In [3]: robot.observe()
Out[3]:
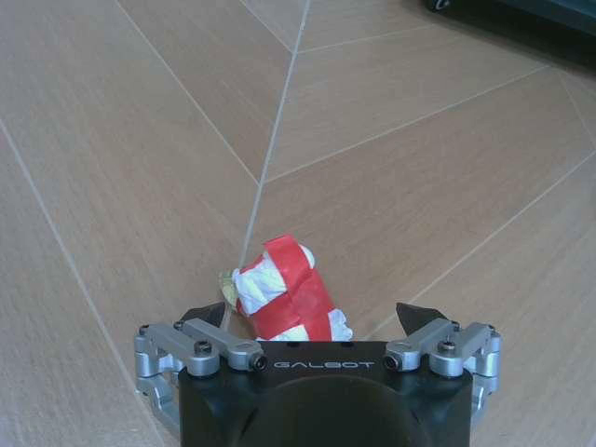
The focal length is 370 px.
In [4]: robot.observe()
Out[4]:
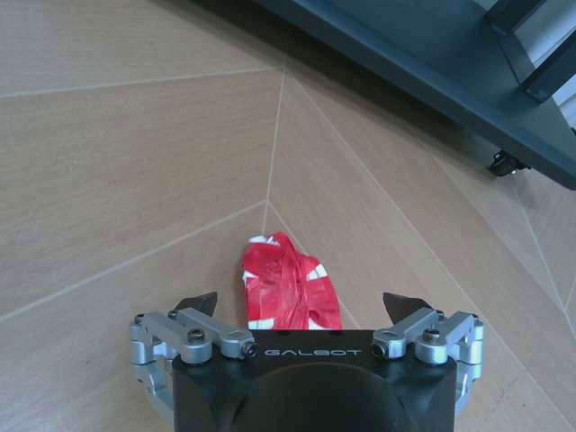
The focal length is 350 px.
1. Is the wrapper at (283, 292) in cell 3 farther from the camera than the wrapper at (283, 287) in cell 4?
No.
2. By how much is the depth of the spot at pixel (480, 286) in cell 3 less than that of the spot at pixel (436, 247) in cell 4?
8.0 cm.
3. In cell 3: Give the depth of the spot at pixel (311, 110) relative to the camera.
Approx. 35.8 cm.
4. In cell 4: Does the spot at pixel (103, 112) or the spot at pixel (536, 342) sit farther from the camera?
The spot at pixel (536, 342).
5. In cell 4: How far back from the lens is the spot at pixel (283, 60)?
Approx. 40.8 cm.
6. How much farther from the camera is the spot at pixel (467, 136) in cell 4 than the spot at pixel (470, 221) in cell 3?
22.1 cm.
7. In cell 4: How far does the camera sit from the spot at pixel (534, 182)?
Approx. 58.9 cm.
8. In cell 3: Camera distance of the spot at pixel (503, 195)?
Approx. 36.6 cm.
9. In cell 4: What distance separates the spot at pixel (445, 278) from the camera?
Approx. 35.5 cm.
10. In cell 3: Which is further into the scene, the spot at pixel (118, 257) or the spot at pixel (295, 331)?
The spot at pixel (118, 257).
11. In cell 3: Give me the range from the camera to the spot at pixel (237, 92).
Approx. 34.4 cm.
